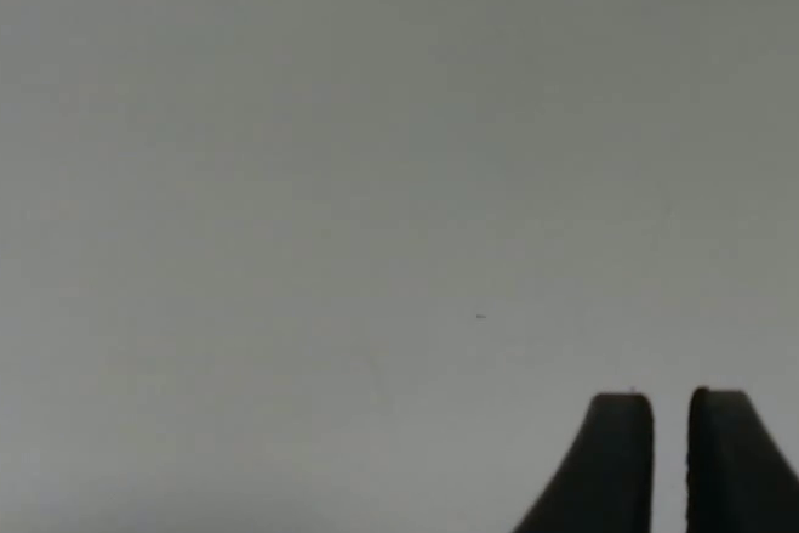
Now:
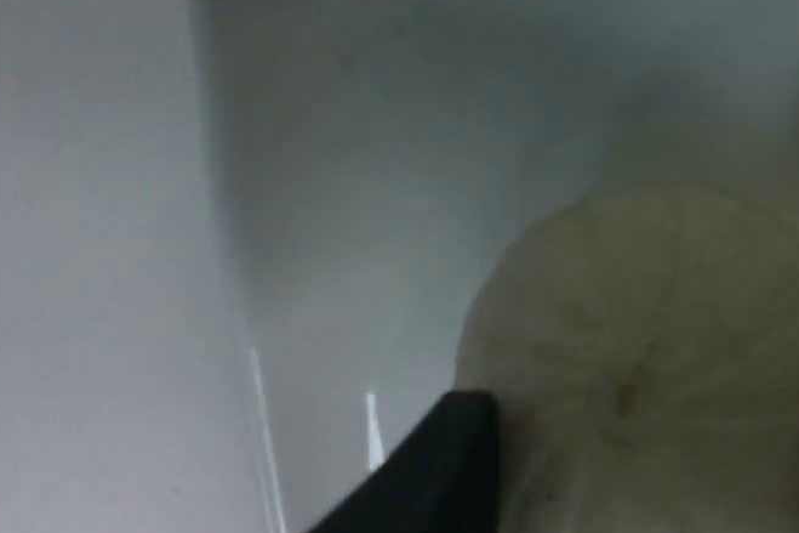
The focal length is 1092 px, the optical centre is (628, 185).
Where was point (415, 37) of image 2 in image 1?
out of view
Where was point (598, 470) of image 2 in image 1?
out of view
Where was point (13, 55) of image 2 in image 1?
out of view
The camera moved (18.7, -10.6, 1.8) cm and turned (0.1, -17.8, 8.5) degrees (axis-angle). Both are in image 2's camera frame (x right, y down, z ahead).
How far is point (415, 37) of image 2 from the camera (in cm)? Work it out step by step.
Same point in image 1: out of view, so can't triangulate
Depth by eye ≈ 14.8 cm
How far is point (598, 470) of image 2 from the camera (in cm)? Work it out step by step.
Same point in image 1: out of view, so can't triangulate
Depth by eye ≈ 11.6 cm
